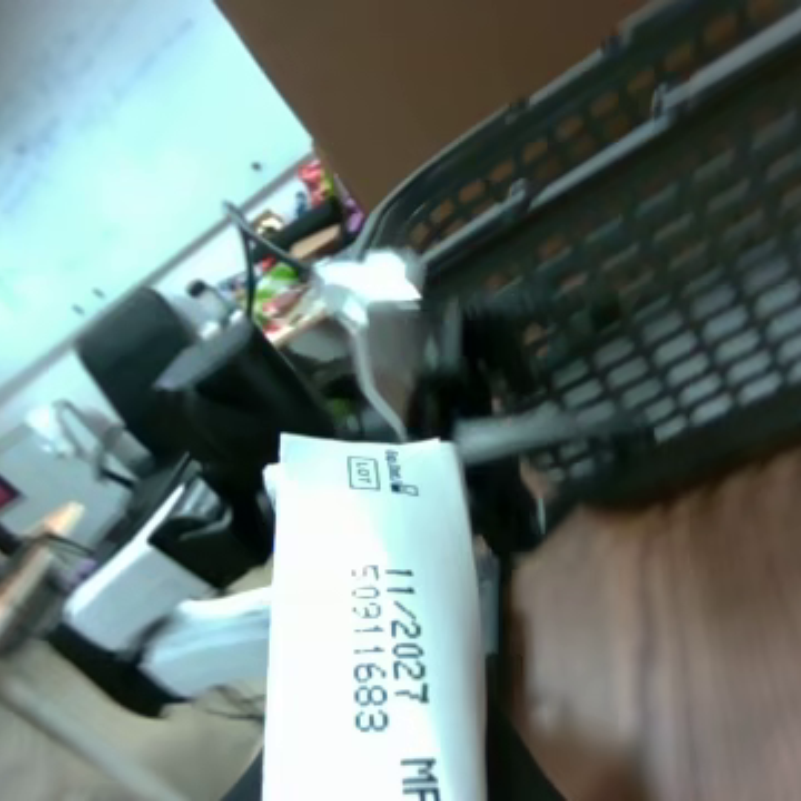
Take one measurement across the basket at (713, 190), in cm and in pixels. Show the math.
Actual size ≈ 37.7 cm
Opposite edges: (610, 42), (797, 438)
Size in the image = √((797 - 610)² + (438 - 42)²) = 438 px
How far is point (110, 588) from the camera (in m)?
0.539
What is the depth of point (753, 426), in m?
0.545
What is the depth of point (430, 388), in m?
0.353
